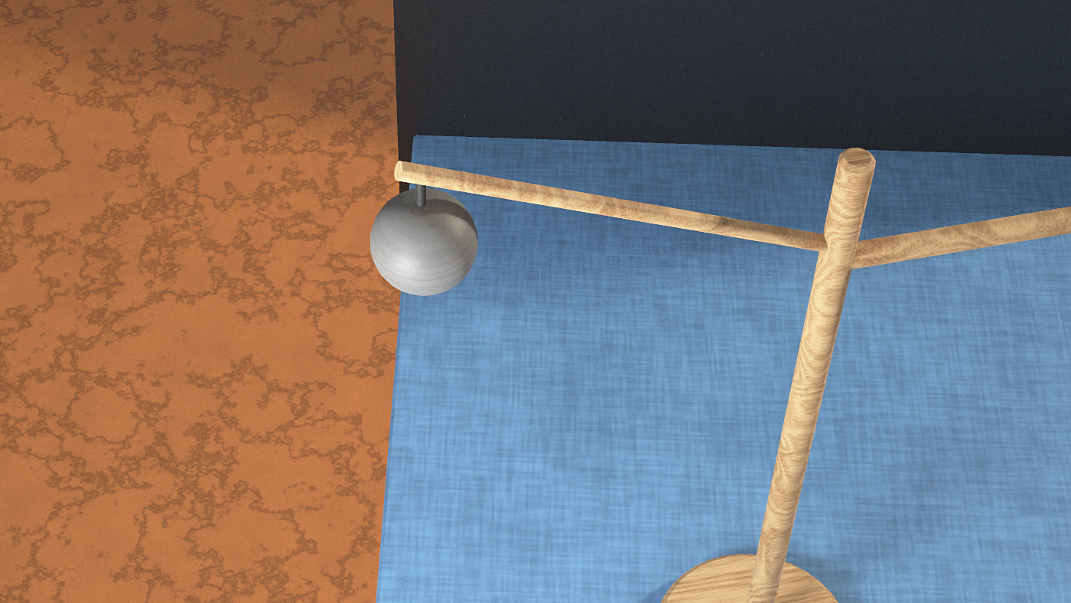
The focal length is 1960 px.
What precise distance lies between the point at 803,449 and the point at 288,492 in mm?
1303

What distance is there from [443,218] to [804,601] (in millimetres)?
402

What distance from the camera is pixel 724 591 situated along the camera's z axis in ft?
3.350

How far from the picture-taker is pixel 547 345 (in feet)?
3.753

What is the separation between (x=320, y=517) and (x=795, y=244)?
1.386 metres

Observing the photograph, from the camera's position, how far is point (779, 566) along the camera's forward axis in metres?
0.947

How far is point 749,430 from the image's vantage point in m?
1.108

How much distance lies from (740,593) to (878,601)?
3.00 inches

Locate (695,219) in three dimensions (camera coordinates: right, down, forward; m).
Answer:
(0.061, -0.031, 0.747)

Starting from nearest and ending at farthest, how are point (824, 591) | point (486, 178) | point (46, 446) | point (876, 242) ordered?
point (486, 178) < point (876, 242) < point (824, 591) < point (46, 446)

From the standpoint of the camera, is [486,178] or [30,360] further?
[30,360]

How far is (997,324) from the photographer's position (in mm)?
1165

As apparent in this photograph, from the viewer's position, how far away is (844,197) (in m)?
0.751

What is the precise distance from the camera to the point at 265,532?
2.076m

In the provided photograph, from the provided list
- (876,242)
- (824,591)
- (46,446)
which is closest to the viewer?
(876,242)

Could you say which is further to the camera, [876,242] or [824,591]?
[824,591]

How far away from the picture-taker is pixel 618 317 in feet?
3.803

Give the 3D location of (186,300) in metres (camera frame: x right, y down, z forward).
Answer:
(-0.406, -0.001, 2.283)

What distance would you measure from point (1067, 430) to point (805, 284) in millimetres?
176

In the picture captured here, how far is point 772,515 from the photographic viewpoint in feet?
3.003

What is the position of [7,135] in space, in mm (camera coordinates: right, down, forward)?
(-659, -207, 2450)

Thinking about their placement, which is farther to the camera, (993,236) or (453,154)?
(453,154)

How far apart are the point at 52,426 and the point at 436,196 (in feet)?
5.045
